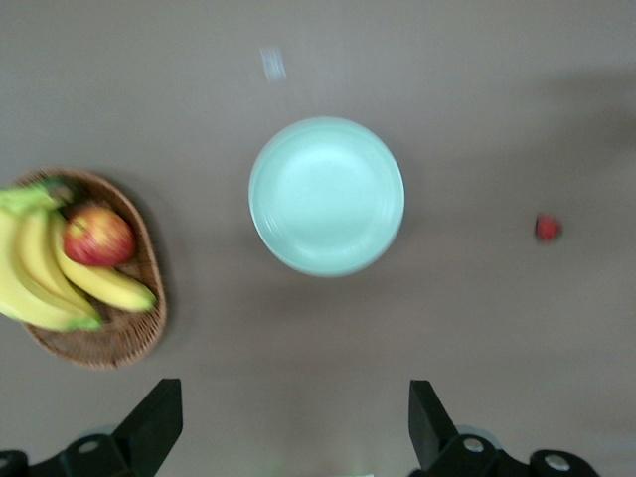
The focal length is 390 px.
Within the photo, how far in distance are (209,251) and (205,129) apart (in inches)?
6.42

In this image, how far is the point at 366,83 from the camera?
1.573 feet

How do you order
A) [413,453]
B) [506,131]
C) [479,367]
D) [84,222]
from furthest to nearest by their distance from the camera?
1. [413,453]
2. [479,367]
3. [506,131]
4. [84,222]

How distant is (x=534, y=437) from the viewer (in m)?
0.613

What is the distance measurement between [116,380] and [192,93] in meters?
0.436

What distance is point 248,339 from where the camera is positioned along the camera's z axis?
56.7cm

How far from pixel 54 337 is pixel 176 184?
0.283 meters

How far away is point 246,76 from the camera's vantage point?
477mm

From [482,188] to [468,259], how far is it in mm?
100

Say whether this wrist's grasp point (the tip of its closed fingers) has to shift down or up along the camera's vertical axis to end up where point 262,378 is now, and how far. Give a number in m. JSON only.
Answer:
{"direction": "down", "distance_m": 0.143}

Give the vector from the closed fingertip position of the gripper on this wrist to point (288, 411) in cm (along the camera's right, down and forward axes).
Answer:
(-4.0, 20.2, 43.4)

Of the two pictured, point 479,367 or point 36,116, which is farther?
point 479,367

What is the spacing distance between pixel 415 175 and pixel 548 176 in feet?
0.581

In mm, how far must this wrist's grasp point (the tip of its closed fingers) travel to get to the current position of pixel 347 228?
368

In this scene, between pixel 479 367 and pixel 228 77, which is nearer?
pixel 228 77

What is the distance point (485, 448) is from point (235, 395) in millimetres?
550

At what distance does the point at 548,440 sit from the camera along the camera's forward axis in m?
0.615

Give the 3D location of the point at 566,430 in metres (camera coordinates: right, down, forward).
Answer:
(0.393, 0.301, 0.610)

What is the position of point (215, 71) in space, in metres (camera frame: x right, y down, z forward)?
(-0.131, -0.213, 0.475)

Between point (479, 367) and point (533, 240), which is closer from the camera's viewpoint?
point (533, 240)

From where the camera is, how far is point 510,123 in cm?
49.2

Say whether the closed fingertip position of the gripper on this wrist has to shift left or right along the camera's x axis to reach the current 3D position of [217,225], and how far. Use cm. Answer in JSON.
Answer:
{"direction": "left", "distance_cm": 13.1}

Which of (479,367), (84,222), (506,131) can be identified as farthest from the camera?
(479,367)

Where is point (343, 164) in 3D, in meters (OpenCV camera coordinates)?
(0.029, -0.102, 0.501)

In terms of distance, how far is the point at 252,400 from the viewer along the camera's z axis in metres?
0.594

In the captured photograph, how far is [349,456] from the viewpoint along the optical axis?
24.44 inches

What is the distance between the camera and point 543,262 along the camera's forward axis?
21.24 inches
